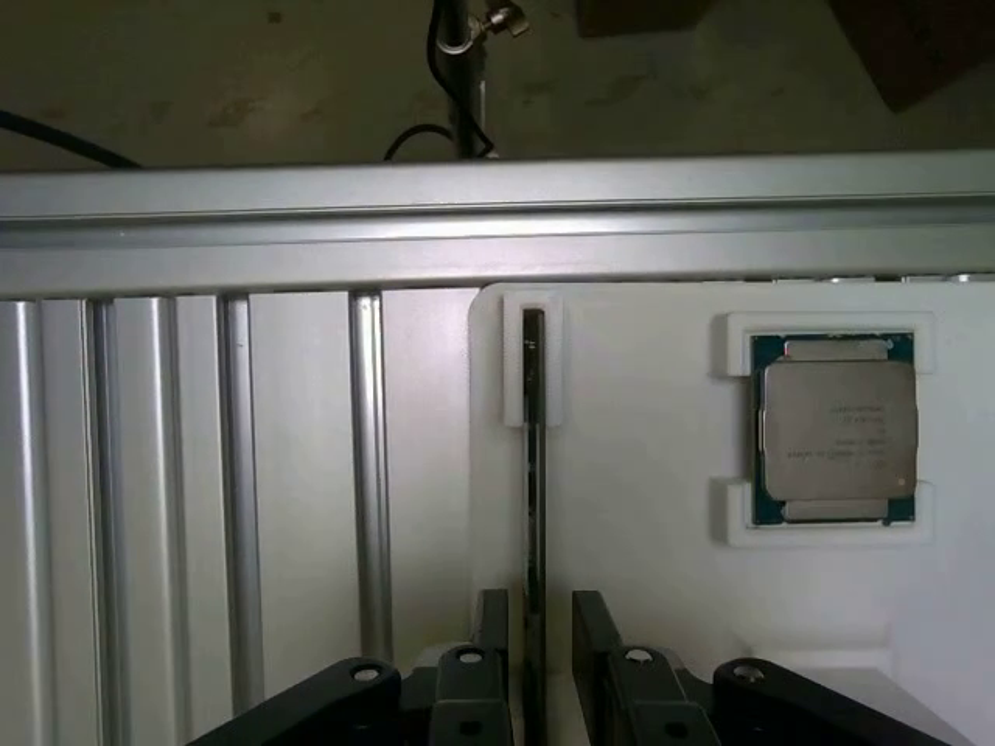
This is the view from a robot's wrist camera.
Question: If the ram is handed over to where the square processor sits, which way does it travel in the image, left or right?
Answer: right

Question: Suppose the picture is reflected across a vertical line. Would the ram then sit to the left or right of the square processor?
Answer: right

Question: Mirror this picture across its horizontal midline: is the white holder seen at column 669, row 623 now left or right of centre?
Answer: right

